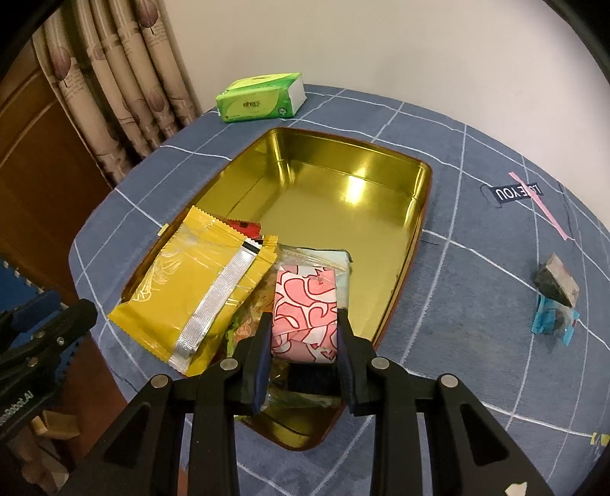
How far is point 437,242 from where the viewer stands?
0.191 m

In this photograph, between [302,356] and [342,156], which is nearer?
[302,356]

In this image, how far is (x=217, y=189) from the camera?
0.662 ft

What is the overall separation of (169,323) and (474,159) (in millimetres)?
389

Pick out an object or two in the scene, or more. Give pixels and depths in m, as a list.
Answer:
- pink-and-white patterned snack pack (305, 313): 0.106 m
- green tissue pack (261, 97): 0.304 m
- yellow snack bag (198, 290): 0.133 m

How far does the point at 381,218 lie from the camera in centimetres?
20.8

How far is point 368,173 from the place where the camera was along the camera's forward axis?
22.6 cm

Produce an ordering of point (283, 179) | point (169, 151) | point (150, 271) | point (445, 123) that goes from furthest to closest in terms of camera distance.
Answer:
point (169, 151) → point (445, 123) → point (283, 179) → point (150, 271)

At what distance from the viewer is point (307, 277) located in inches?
4.58

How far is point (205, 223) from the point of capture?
0.152m

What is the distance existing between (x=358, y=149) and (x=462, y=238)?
0.439 feet

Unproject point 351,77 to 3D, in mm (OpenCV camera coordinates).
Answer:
(95, -367, 364)

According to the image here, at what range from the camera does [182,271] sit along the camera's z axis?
0.435 feet

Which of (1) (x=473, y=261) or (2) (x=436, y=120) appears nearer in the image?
(1) (x=473, y=261)

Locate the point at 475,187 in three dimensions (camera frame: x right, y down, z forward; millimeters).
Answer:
(210, -88, 221)

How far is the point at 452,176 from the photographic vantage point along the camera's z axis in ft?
0.761

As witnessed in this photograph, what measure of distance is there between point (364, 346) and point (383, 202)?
0.547ft

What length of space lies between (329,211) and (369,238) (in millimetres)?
47
